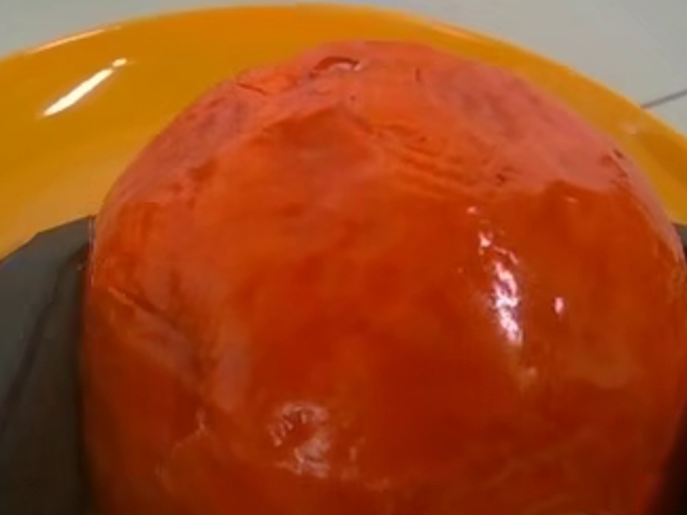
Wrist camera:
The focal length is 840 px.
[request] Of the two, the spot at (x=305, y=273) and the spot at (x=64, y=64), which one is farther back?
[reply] the spot at (x=64, y=64)
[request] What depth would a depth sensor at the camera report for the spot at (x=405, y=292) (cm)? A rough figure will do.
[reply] 7 cm
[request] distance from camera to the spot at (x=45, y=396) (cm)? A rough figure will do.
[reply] 7 cm
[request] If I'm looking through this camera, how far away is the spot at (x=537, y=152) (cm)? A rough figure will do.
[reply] 7 cm
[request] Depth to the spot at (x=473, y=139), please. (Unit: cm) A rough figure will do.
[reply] 7 cm
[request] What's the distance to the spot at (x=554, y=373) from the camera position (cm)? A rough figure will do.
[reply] 7 cm
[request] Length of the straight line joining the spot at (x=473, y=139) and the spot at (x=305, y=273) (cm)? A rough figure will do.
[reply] 2 cm
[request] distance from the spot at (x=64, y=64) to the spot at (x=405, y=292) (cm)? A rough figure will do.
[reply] 17 cm
